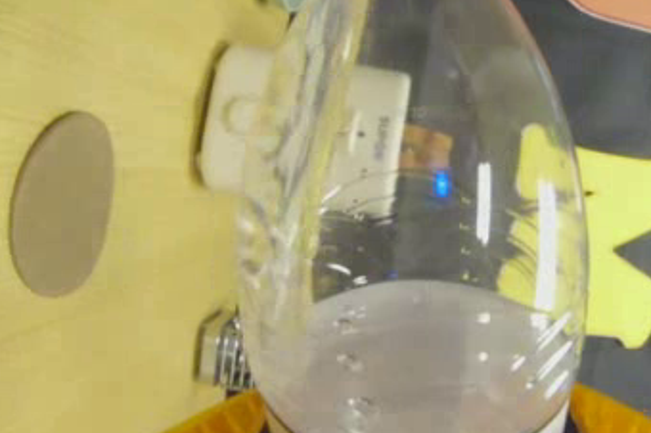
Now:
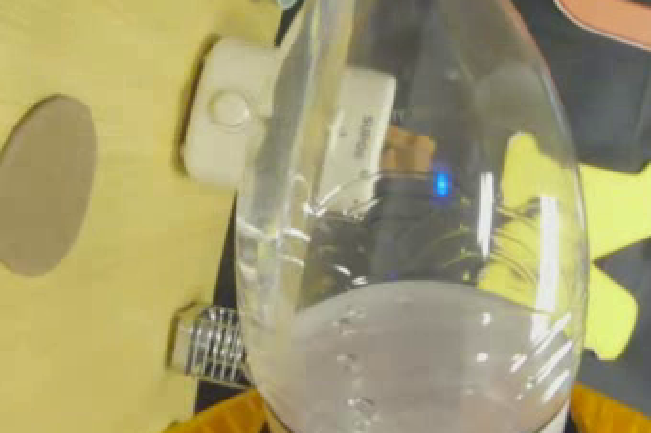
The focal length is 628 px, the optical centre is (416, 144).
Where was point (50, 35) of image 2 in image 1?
[61, 49]
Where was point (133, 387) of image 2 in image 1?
[162, 403]
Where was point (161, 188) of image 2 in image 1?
[181, 201]
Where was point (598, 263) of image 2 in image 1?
[616, 252]
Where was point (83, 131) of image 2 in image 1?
[100, 147]
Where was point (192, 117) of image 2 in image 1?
[207, 127]
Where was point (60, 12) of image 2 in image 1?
[69, 25]
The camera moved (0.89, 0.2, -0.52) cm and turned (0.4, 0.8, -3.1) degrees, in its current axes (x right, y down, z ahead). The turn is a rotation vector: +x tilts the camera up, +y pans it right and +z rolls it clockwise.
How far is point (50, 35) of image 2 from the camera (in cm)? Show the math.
Same point in image 1: (61, 49)
Lens distortion: too large to triangulate
Depth ~ 26.9 cm
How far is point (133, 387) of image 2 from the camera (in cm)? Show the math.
Same point in image 1: (162, 403)
Lens distortion: too large to triangulate
Depth ~ 42.8 cm
